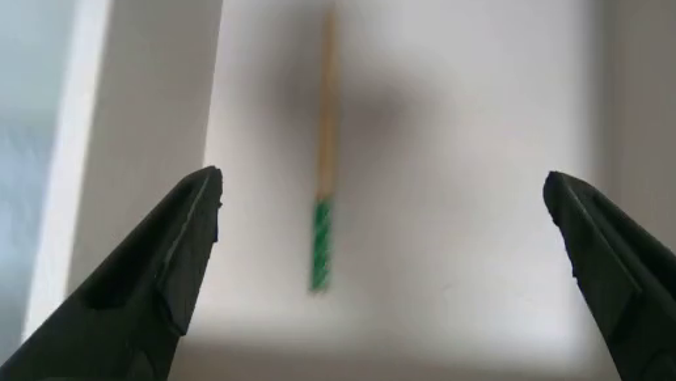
I need to know: is the spot at pixel (307, 191) over 480 millimeters from the camera? Format: JSON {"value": false}
Compare the depth of the spot at pixel (150, 144) and the spot at pixel (223, 108); which is closer to the camera? Format: JSON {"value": "spot at pixel (150, 144)"}
Compute the depth of the spot at pixel (191, 373) in camera coordinates. (Unit: millimetres) Format: JSON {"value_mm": 344}
How far from the camera would you say the spot at pixel (151, 47) is? (Unit: millimetres) Format: JSON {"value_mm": 282}
Tell me the distance from the viewpoint to the spot at pixel (467, 287). (Unit: millimetres) Format: JSON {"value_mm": 335}
Using depth, how far is the spot at pixel (223, 108) from the spot at pixel (467, 287)? (Unit: millimetres) Format: JSON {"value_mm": 255}
distance from camera to the spot at pixel (26, 54)? (Unit: millimetres) Format: JSON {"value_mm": 366}
